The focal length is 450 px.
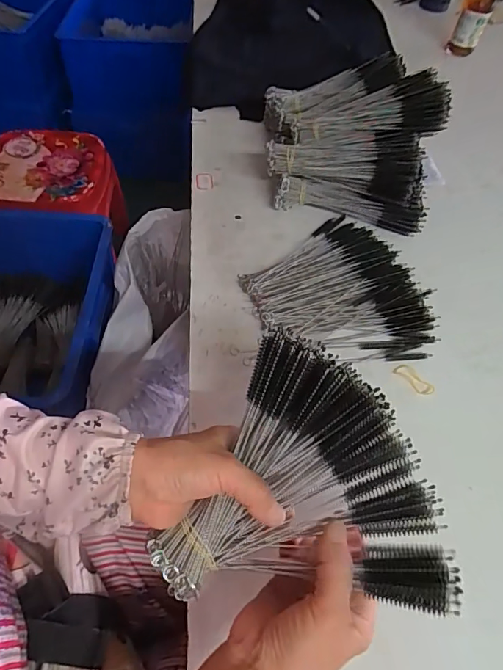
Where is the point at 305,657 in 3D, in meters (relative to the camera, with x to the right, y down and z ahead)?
(0.031, 0.186, 0.263)

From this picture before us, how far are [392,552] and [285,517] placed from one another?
0.07m

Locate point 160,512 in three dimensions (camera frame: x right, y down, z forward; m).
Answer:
(-0.061, 0.118, 0.297)

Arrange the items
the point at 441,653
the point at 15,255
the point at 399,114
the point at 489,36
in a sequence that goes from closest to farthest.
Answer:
the point at 441,653, the point at 399,114, the point at 15,255, the point at 489,36

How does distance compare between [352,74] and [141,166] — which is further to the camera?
[141,166]

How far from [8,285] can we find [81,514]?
792mm

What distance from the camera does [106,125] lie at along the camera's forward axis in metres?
1.54

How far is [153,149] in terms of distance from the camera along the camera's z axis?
1603 mm

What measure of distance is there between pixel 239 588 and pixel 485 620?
200mm

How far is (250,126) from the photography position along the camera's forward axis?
0.78 meters

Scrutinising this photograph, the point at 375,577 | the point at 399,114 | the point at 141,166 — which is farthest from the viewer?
the point at 141,166

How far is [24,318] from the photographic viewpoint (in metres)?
0.88

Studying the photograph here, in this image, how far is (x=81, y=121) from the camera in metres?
1.54

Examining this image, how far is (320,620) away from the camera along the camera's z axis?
26.9 cm

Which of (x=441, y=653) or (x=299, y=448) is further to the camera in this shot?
(x=441, y=653)

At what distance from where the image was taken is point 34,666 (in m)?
0.30

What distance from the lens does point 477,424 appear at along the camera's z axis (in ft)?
1.56

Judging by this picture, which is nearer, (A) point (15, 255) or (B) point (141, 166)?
(A) point (15, 255)

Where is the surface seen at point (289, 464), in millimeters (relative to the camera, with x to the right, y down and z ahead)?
(27, 93, 326)

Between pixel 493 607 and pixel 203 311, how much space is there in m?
0.39

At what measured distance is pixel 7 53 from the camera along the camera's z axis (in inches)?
53.77

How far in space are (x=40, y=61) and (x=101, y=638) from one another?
63.76 inches

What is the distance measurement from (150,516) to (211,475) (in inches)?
1.96
